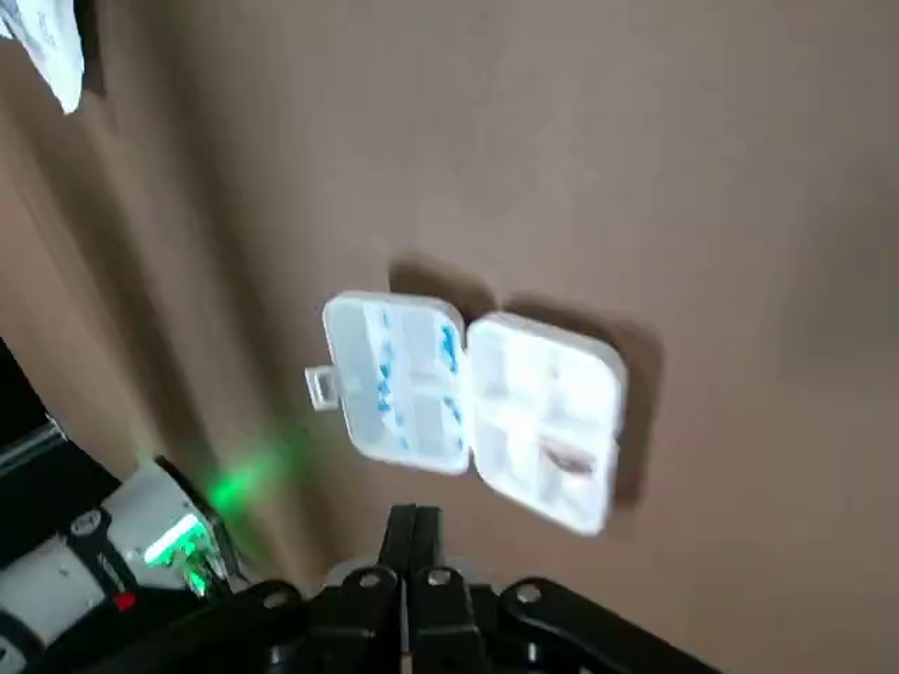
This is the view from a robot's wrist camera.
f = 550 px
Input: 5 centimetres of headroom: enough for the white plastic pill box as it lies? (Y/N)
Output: Y
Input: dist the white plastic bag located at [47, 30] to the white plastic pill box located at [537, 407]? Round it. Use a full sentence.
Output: The white plastic bag located at [47, 30] and the white plastic pill box located at [537, 407] are 39 centimetres apart.
